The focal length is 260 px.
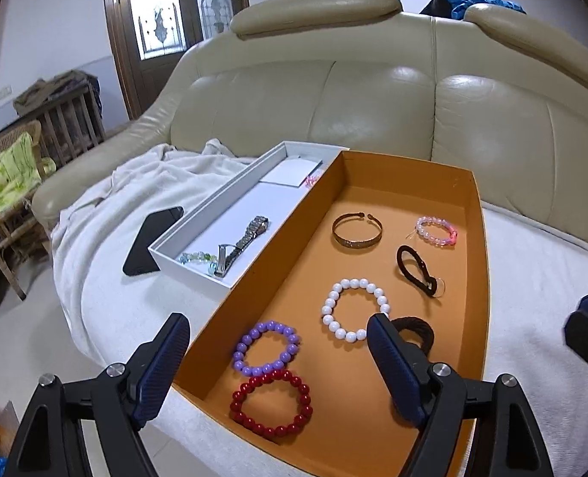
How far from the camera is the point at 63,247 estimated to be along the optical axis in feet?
1.212

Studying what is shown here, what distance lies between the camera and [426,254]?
10.62 inches

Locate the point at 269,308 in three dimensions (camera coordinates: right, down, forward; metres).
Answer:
(-0.024, 0.069, 0.251)

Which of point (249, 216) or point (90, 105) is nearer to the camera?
point (249, 216)

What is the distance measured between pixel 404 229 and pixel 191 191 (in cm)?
36.1

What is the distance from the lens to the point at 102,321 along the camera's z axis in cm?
26.9

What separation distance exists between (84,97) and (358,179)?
191.4 cm

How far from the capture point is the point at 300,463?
0.114 m

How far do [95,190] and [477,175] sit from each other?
785 millimetres

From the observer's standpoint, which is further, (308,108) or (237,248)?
(308,108)

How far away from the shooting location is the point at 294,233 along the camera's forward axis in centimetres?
27.7

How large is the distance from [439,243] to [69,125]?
2.035 meters

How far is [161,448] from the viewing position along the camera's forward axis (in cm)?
46.4

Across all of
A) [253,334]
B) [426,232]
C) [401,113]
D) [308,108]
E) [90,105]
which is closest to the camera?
[253,334]

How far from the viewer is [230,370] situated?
204 mm

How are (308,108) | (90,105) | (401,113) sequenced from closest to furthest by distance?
(401,113)
(308,108)
(90,105)

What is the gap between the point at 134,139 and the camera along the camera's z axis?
0.655m

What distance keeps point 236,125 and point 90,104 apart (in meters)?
1.575

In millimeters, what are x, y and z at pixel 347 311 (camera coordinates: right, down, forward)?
(50, 67, 233)

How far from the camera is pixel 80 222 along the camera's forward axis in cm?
40.7

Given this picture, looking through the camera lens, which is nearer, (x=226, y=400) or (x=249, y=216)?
(x=226, y=400)

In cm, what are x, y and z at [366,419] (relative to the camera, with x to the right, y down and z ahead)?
(5.8, 13.5, 15.9)

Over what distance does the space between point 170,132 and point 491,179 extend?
0.829m
